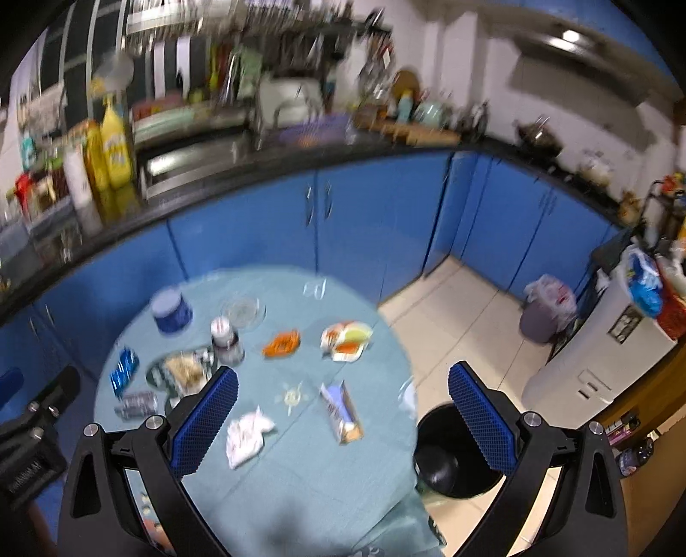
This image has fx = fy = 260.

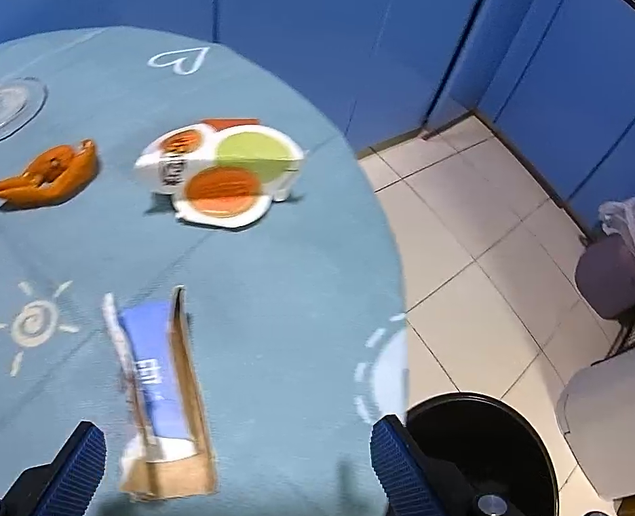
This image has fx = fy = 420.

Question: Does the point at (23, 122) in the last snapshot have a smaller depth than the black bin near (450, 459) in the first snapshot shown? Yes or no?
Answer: yes

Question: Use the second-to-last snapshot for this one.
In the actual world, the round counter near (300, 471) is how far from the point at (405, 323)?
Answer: 40.9 in

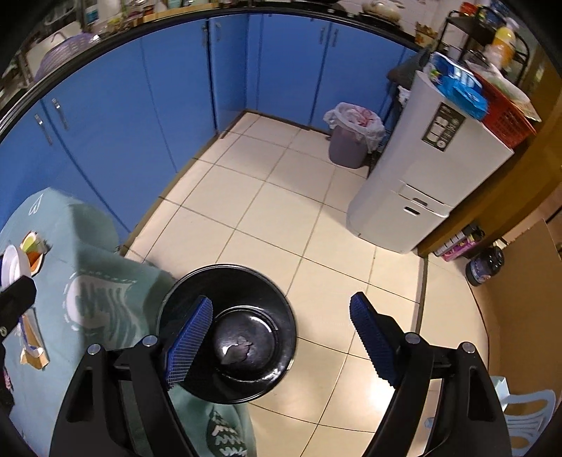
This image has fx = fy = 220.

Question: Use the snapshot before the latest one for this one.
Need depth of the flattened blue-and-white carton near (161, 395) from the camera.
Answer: 5.8 in

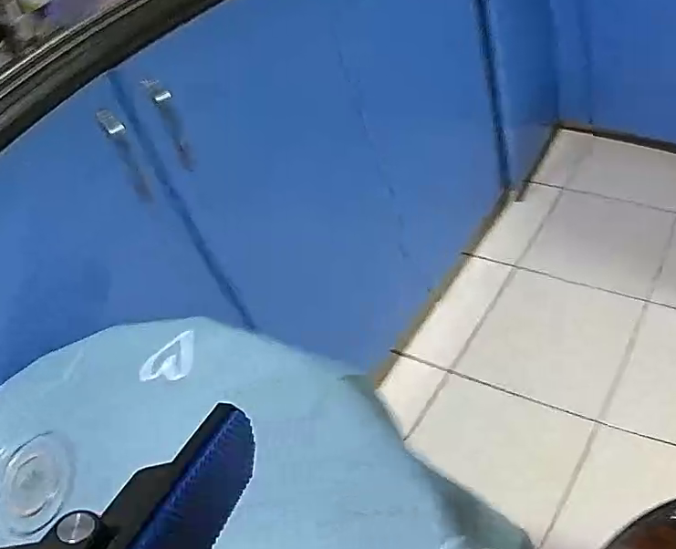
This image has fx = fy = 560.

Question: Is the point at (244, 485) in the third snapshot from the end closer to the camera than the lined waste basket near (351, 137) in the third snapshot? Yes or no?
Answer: yes

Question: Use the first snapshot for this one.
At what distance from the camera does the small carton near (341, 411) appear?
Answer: 12.6 in

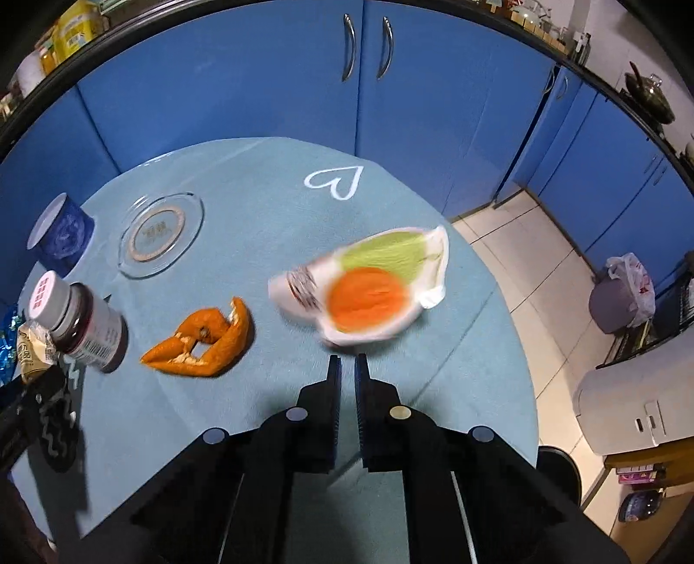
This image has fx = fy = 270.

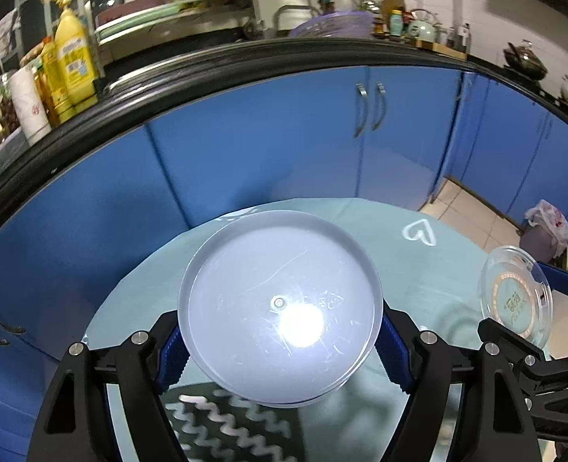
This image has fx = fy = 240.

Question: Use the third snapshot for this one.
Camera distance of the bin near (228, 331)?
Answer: 19.5 in

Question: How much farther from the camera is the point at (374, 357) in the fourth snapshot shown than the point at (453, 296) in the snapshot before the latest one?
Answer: 34.7 in

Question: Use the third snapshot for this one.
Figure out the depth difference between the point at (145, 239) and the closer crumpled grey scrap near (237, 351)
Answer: 13.8 in

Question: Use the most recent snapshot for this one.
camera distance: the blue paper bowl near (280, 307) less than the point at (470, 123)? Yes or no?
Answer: yes

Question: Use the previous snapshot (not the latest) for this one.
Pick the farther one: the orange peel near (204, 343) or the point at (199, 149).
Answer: the point at (199, 149)

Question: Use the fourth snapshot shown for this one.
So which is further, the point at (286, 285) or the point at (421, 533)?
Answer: the point at (286, 285)

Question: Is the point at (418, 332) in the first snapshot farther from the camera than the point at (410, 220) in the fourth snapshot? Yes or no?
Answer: yes

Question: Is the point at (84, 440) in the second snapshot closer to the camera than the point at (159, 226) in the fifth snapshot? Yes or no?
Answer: yes

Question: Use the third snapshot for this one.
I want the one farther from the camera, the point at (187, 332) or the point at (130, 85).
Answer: the point at (130, 85)

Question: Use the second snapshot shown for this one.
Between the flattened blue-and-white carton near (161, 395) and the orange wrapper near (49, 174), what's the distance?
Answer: 5.7 in

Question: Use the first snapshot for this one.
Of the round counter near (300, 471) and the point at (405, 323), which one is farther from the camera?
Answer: the point at (405, 323)

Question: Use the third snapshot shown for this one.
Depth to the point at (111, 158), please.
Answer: 20.7 in

